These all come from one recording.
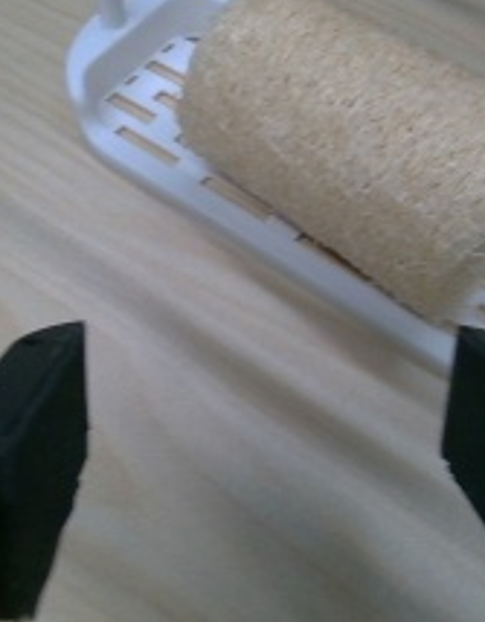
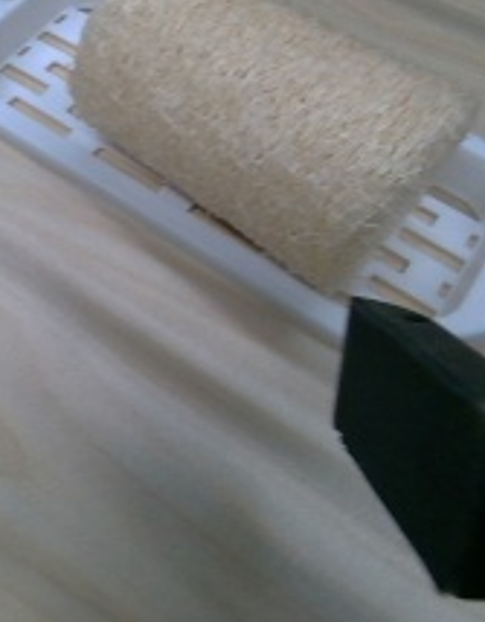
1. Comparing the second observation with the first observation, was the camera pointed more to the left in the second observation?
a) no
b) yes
a
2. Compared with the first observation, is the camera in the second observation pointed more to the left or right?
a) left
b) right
b
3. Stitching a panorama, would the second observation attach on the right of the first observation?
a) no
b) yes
b
